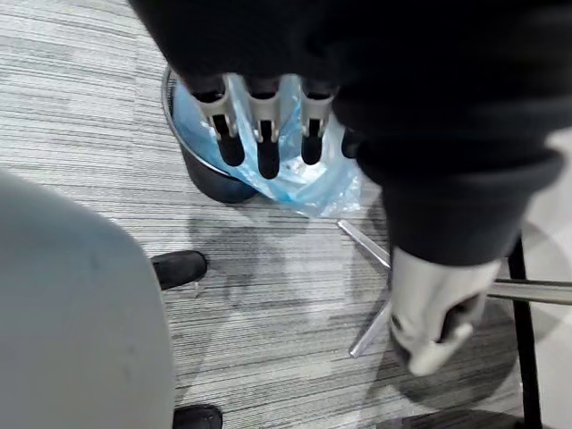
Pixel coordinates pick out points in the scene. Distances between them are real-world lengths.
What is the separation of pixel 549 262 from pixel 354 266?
0.586 metres

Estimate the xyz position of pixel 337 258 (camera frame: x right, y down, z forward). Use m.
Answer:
(0.106, 0.094, 0.680)

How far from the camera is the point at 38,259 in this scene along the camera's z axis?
0.106 meters

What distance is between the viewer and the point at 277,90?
0.122 meters

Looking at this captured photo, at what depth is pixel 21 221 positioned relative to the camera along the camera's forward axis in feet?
0.352

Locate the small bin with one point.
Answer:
[207, 180]

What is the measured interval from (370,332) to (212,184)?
500mm

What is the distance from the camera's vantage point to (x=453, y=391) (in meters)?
0.738

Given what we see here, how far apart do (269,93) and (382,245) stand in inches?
26.28

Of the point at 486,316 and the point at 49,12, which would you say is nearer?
the point at 49,12

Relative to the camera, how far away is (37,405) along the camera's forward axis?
91 millimetres

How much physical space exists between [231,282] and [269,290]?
0.086 m

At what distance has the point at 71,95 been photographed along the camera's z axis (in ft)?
1.701

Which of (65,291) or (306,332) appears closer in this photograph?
(65,291)

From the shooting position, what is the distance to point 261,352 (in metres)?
0.584

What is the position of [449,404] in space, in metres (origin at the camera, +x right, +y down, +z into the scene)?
(0.412, 0.492, 0.727)

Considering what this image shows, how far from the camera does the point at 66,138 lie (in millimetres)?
505

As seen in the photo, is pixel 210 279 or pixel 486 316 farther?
pixel 486 316
